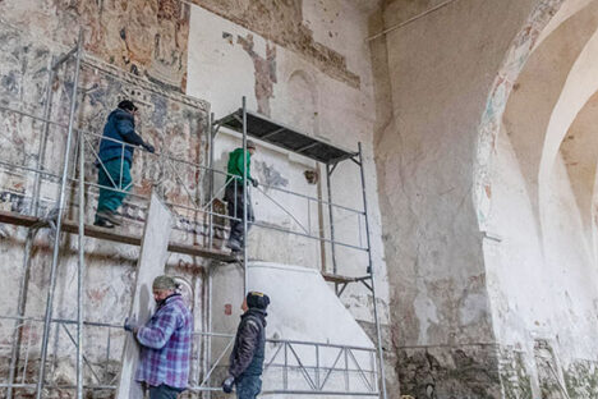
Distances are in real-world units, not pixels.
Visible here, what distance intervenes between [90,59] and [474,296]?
5533mm

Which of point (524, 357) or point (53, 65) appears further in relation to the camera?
point (524, 357)

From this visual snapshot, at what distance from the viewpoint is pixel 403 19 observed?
10.1 m

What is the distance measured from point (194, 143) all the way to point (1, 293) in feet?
9.11

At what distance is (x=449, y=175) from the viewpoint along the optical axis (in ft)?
29.1

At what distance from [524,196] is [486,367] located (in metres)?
3.21

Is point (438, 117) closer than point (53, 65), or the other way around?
point (53, 65)

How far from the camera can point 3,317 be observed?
4510mm

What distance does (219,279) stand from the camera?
6.67 meters

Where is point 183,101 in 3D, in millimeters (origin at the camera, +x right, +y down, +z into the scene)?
(-1338, -1127, 7010)

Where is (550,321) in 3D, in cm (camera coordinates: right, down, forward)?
(355, 170, 975)

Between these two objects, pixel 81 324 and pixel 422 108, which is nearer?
pixel 81 324

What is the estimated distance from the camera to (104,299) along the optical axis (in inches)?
225

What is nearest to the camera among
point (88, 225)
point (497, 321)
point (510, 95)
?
point (88, 225)

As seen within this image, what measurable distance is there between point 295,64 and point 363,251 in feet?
8.99

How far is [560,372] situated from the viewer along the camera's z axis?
957 cm

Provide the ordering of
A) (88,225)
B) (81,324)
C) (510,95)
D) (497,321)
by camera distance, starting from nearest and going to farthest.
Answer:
(81,324) → (88,225) → (497,321) → (510,95)

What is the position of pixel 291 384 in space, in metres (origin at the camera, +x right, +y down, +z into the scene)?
(-0.10, 1.78, 6.44)

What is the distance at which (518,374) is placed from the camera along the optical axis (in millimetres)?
8435

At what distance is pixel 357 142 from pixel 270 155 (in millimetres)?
1775

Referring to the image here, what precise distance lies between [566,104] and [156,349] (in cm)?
848

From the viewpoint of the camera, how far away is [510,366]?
834 cm

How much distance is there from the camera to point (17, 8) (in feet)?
18.5
